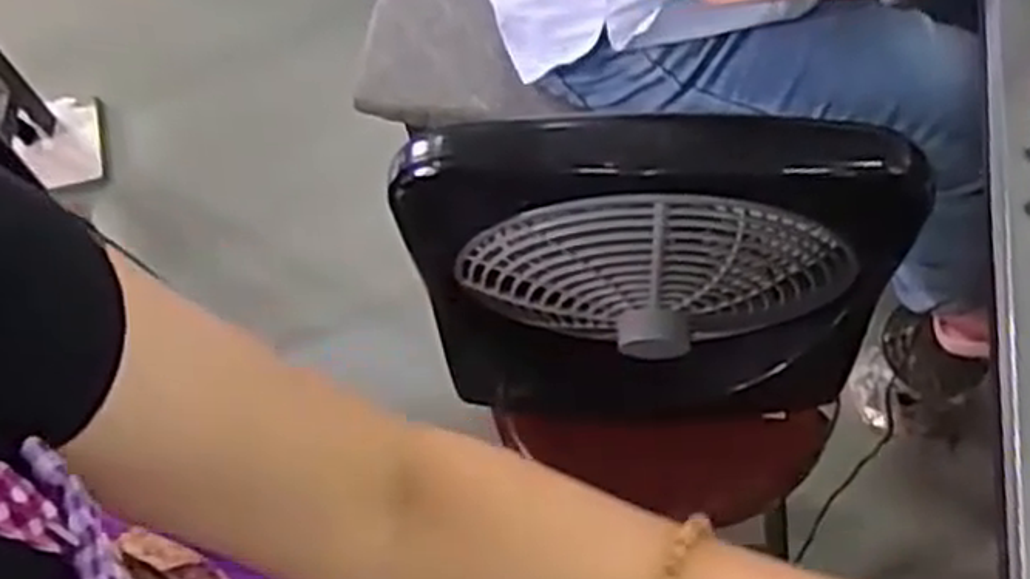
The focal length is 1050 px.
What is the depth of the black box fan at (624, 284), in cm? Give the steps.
Edges: (386, 198), (931, 198)
Actual size ≈ 35.4 cm
Size in pixels = 931 − 386 = 545 px
Distance = focal length × actual size / size in pixels = 1050 × 35.4 / 545 = 68.2 cm
